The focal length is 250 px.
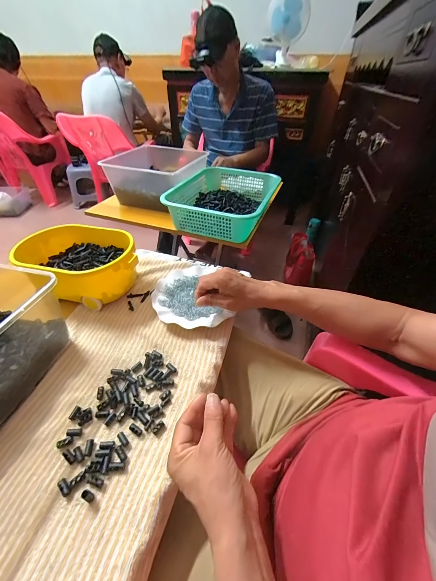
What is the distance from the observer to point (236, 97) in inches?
44.13

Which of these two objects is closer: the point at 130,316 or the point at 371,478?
the point at 371,478

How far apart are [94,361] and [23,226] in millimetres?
2188

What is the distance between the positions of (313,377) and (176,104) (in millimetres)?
1804

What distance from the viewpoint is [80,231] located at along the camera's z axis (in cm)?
57.6

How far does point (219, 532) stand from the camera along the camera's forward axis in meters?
0.214

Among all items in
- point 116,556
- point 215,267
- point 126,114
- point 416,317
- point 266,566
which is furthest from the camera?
point 126,114

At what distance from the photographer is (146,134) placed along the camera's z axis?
6.428 feet

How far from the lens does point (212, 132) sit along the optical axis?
4.227 feet

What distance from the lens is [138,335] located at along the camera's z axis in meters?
0.462

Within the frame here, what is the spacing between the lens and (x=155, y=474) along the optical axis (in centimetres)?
30.6

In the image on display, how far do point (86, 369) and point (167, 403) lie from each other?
0.505 feet

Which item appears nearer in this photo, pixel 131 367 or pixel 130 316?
pixel 131 367

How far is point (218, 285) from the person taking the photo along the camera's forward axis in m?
0.419

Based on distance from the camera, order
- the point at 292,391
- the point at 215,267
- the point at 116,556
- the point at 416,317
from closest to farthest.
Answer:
the point at 116,556 → the point at 416,317 → the point at 292,391 → the point at 215,267

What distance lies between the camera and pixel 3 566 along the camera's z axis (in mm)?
250

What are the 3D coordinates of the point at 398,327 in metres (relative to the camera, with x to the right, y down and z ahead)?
(0.279, 0.057, 0.382)

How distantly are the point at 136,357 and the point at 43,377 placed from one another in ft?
0.467

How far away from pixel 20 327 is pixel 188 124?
52.07 inches

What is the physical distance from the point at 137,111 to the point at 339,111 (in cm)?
124.5

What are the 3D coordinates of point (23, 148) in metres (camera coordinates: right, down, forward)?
(-1.411, -1.033, 1.787)

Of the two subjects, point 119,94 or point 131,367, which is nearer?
point 131,367

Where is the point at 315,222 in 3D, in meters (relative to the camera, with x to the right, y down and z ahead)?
(0.580, -0.405, 1.471)
